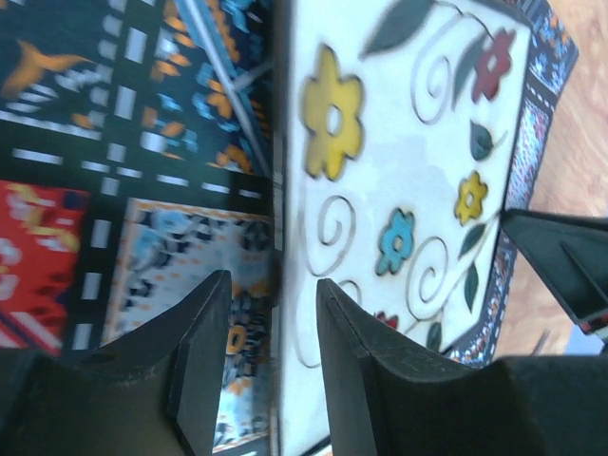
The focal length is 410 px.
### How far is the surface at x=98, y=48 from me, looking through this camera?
4.1 inches

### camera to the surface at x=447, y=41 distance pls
8.1 inches

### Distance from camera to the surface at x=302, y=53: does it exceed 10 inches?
no

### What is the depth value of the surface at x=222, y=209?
5.7 inches

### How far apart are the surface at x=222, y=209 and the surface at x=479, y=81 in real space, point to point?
7.0 inches

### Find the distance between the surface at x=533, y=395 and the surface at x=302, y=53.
5.2 inches

